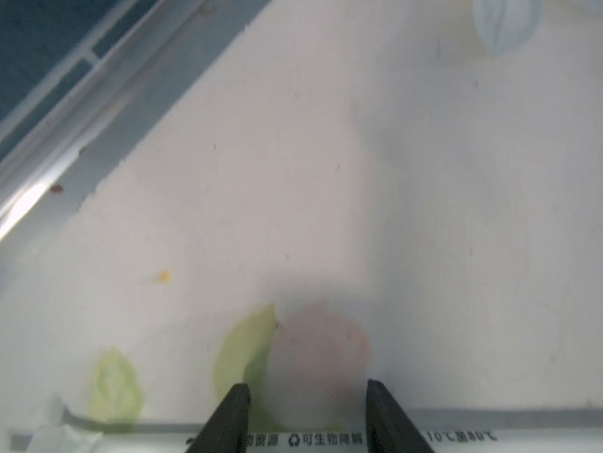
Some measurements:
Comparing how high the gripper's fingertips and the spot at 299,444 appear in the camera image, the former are higher.
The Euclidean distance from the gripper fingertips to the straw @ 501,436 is 7.6cm.
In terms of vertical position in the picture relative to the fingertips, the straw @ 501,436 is further down.
